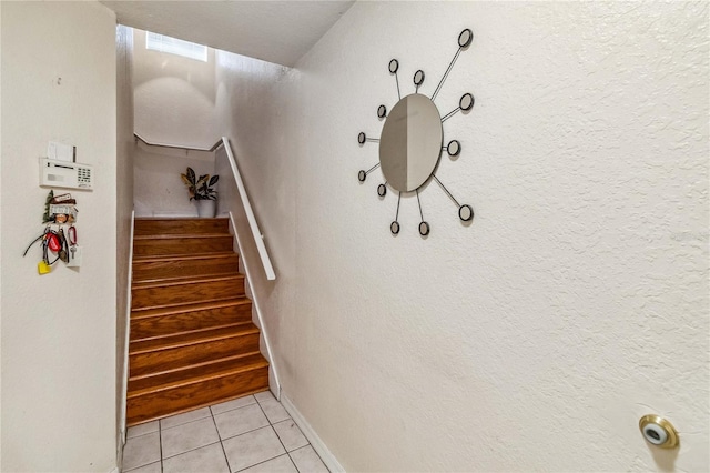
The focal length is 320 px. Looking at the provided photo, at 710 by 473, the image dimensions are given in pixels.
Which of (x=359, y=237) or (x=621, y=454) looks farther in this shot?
(x=359, y=237)

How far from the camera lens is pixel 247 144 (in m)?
2.93

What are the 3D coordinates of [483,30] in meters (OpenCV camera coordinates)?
(0.35, -0.56, 0.86)

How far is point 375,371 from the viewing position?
132 cm

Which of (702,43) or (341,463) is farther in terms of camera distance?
(341,463)

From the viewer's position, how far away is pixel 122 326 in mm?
1947

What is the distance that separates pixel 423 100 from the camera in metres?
1.04

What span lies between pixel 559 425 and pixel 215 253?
311cm

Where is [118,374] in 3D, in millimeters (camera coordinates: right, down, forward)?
(-1272, 742, 1697)

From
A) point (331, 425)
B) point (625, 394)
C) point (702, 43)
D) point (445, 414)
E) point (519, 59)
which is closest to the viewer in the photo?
point (702, 43)

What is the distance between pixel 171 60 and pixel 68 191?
3625 mm

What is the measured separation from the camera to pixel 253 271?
281 centimetres

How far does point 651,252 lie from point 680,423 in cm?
30

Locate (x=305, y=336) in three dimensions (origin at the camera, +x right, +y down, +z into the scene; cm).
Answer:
(-30, 61, 191)

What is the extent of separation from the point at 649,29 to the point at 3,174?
6.37 ft

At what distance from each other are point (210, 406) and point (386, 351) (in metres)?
1.67

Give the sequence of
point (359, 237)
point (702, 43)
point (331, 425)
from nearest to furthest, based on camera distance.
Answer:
point (702, 43) → point (359, 237) → point (331, 425)

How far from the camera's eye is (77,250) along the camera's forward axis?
1.37 m

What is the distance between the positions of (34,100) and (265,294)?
1711 millimetres

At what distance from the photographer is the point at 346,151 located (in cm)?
147

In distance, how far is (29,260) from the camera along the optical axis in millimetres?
1242

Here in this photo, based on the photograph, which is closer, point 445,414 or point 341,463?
point 445,414

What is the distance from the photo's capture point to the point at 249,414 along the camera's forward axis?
214cm
